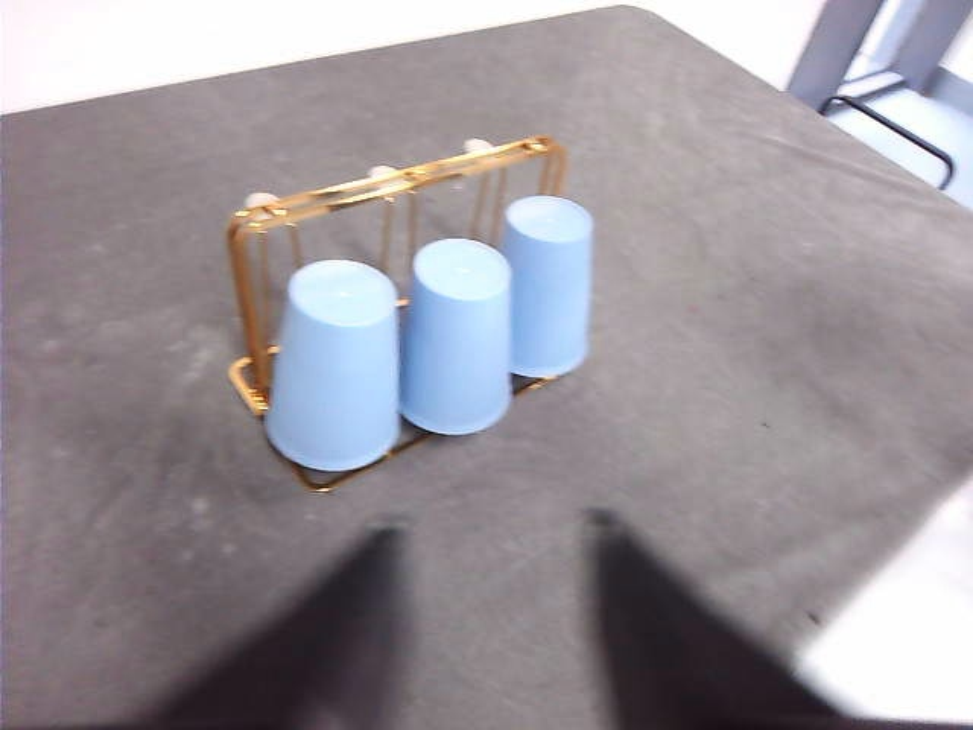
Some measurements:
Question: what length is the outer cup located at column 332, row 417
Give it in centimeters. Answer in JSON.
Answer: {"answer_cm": 13}

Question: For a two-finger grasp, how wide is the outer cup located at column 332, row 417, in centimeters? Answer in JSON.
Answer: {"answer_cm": 7}

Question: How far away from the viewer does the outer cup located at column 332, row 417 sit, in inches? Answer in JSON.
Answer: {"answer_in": 15}

